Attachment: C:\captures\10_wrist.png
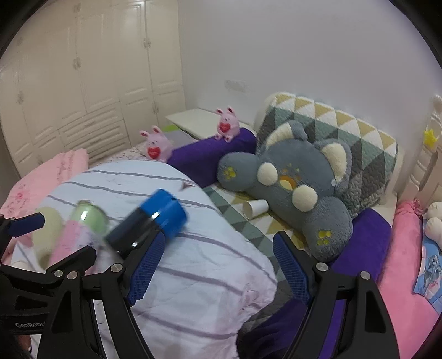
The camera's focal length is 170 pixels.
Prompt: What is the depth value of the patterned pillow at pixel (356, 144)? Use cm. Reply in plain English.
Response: The camera sees the patterned pillow at pixel (356, 144) at a depth of 47.1 cm.

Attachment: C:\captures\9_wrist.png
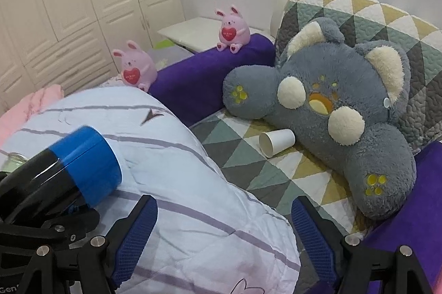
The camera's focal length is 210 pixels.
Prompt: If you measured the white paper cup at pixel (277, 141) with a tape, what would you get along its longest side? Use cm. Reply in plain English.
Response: The estimated length of the white paper cup at pixel (277, 141) is 10.7 cm.

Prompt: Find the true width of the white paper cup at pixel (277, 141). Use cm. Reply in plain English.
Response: Measured across, the white paper cup at pixel (277, 141) comes to 6.3 cm.

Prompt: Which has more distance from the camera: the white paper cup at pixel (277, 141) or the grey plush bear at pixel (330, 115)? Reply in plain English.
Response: Of the pair the grey plush bear at pixel (330, 115) and the white paper cup at pixel (277, 141), the one farther out is the white paper cup.

